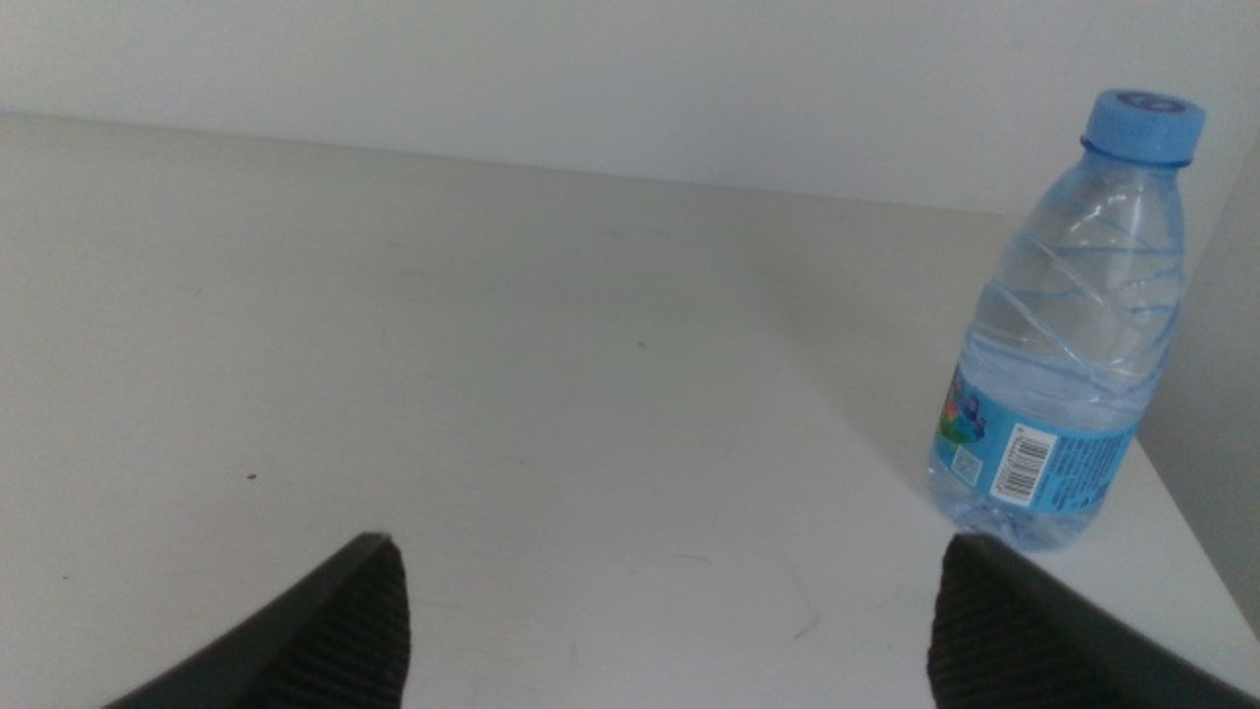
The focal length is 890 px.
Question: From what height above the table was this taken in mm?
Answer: 240 mm

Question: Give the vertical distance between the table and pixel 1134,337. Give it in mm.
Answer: 99 mm

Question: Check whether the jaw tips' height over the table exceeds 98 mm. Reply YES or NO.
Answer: YES

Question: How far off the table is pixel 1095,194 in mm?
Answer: 138 mm

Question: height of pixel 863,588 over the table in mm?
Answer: 0 mm

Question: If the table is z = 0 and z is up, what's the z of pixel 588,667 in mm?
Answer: 0 mm

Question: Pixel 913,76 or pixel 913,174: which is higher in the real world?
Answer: pixel 913,76

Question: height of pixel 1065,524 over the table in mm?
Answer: 20 mm

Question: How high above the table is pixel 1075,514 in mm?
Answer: 25 mm

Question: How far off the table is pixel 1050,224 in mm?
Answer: 124 mm

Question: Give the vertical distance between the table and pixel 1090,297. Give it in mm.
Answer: 108 mm

